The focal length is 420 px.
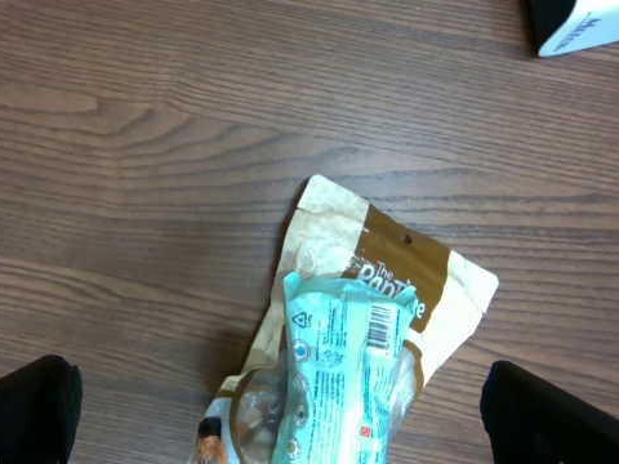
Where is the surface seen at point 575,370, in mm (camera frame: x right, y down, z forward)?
(190, 100, 315)

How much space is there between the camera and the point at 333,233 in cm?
26.5

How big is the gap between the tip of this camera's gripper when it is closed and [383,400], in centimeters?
16.7

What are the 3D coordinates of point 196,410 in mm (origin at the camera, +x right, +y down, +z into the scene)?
(-81, 128, 292)

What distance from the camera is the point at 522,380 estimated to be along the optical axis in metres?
0.085

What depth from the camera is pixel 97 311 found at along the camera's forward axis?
28.6 centimetres

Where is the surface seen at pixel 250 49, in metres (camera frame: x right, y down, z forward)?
(-0.042, -0.130, 0.294)

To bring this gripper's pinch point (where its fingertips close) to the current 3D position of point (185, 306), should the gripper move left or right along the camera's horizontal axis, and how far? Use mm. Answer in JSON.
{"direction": "left", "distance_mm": 79}

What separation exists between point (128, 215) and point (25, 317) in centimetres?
10.5

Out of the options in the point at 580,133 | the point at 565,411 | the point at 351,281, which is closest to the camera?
the point at 565,411

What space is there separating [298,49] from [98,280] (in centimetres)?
21.7

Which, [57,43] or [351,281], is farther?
[57,43]

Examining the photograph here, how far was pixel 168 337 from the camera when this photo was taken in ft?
0.951

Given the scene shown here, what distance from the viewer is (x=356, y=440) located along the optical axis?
23.5 cm

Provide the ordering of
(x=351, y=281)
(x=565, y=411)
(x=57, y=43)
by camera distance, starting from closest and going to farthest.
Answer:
1. (x=565, y=411)
2. (x=351, y=281)
3. (x=57, y=43)

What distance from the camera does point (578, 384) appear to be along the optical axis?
0.315 m

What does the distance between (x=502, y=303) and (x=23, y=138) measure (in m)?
0.362

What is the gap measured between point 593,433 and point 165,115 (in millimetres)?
289

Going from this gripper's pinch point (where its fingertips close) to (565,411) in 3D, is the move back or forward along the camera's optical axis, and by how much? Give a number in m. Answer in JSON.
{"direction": "back", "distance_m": 0.021}

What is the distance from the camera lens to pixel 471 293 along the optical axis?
30.2cm

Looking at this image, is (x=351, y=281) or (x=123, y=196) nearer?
(x=351, y=281)

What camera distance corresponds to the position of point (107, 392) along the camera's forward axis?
286 mm

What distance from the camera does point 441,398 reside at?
30.7 cm

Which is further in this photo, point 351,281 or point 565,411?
point 351,281

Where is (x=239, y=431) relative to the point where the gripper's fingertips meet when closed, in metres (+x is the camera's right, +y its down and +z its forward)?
(-0.035, 0.089, 0.160)

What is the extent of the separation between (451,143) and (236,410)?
0.233 meters

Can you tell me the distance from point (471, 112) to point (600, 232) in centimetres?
12.7
